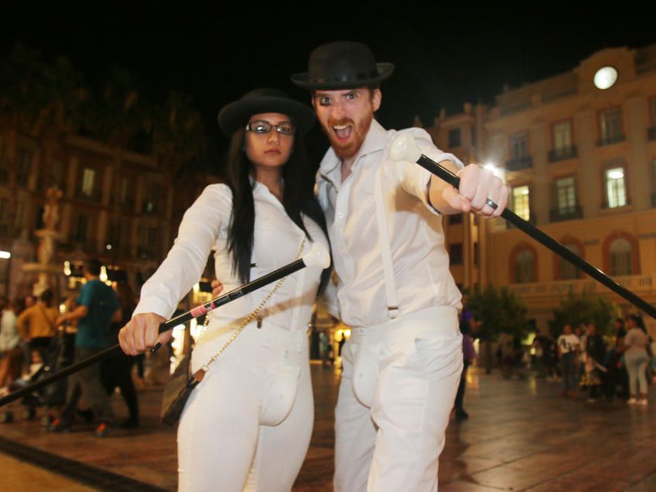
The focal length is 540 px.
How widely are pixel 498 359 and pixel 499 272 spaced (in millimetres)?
5091

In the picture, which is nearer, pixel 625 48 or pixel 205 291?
pixel 205 291

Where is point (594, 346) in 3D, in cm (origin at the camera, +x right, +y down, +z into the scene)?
(570, 215, 1138)

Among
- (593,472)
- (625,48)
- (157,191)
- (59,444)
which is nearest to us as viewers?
(593,472)

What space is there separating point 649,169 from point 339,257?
28116 mm

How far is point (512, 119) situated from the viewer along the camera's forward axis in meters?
30.1

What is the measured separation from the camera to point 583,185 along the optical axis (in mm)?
27302

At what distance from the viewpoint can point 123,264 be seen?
138ft

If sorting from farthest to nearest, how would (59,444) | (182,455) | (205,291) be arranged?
(59,444), (205,291), (182,455)

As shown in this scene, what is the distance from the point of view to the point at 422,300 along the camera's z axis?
1.84 metres

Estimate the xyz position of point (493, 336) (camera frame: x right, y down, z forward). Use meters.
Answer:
(8.07, 4.38, 26.05)

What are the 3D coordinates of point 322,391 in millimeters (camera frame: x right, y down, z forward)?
(-117, 3017, 11256)

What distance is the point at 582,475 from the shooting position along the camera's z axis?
4.42m

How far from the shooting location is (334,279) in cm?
230

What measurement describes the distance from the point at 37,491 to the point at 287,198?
121 inches

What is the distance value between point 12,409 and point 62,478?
438 centimetres

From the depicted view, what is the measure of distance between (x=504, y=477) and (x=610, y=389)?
8.23 m

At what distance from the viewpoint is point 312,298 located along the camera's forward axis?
223 centimetres

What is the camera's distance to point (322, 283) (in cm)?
238

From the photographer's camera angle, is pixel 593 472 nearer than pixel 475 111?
Yes

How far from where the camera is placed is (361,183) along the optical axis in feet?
6.63

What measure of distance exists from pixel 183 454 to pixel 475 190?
130 cm

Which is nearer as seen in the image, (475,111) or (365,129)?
(365,129)
